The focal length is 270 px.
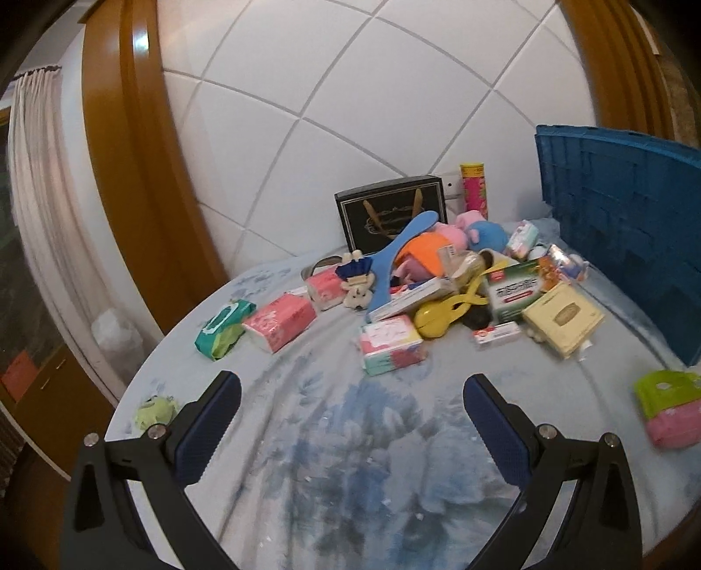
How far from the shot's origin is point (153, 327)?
1.190 meters

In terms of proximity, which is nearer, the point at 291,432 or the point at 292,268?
the point at 291,432

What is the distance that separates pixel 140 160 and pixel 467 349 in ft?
3.526

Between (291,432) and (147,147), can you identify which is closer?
(291,432)

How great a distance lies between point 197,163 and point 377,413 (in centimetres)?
95.6

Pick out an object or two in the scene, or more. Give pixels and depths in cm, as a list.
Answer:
- yellow clip toy (440,314): 38.6 cm
- black gift box (391,214): 65.5 cm
- blue-patterned cloth (351,461): 26.1 cm
- teal wipes pack (224,329): 49.8 cm
- small green toy (154,410): 32.6 cm
- tall pink-yellow tube (473,189): 62.4 cm

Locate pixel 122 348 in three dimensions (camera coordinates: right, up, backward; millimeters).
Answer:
(-1090, -246, -933)

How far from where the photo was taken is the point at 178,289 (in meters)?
0.885

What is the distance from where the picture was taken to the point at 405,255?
0.495 m

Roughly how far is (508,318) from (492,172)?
0.569 m

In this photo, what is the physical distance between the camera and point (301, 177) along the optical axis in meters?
0.776

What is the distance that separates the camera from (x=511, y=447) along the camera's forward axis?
6.4 cm

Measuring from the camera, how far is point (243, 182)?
2.611 feet

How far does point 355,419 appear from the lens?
31.1 centimetres

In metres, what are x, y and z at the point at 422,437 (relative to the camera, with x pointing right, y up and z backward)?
(0.083, -0.158, -0.267)

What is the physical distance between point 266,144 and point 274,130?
54mm

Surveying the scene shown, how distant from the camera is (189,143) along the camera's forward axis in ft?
2.365

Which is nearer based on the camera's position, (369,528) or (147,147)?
(369,528)
